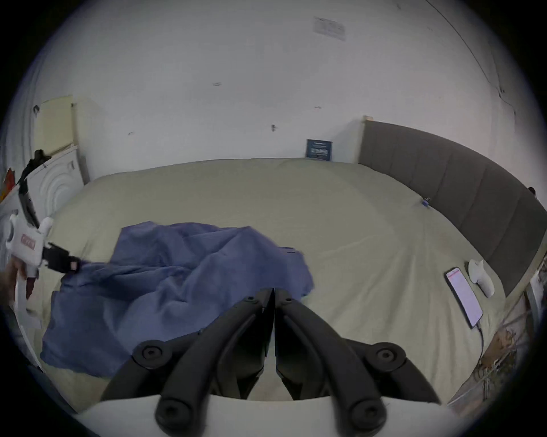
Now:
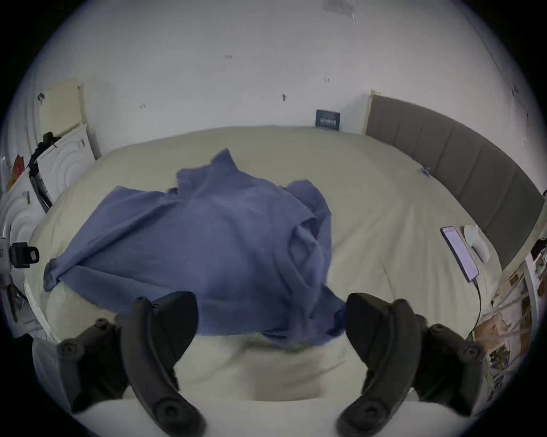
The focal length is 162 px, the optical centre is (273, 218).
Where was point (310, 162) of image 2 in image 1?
[299, 207]
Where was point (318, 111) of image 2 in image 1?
[309, 141]
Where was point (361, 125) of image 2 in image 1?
[354, 153]
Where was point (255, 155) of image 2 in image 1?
[238, 199]
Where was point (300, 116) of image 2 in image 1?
[290, 147]
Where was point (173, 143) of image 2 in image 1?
[157, 178]
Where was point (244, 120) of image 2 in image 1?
[232, 152]
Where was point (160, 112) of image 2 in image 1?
[148, 141]
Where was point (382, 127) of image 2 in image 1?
[376, 155]
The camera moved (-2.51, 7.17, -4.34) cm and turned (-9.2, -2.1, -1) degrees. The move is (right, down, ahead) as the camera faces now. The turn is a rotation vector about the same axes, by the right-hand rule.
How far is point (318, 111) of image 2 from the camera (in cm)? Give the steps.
In image 1: (309, 141)
Lens distortion: too large to triangulate
Estimated depth ~ 88.8 cm
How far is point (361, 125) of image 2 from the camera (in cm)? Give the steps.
In image 1: (354, 153)
Lens distortion: too large to triangulate
Estimated depth ~ 94.3 cm
